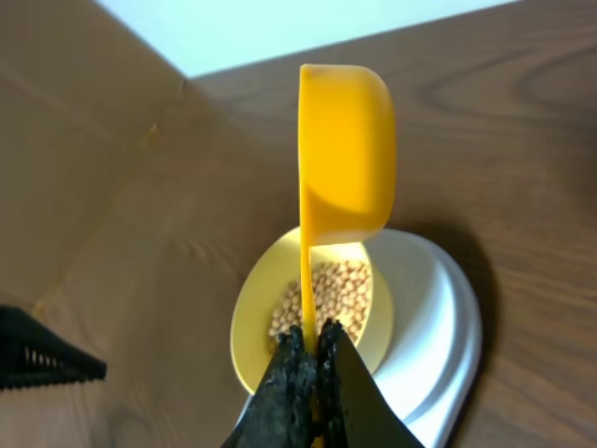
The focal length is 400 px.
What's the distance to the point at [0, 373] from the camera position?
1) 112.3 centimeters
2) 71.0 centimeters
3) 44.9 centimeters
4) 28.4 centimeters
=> 4
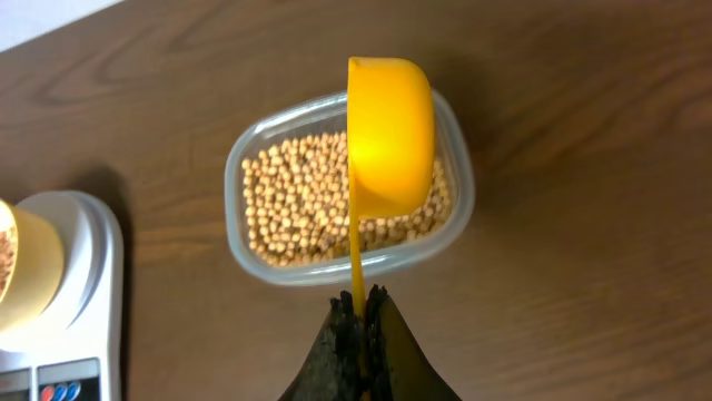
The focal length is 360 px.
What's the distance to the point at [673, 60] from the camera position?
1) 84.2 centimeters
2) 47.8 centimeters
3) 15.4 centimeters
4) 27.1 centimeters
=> 4
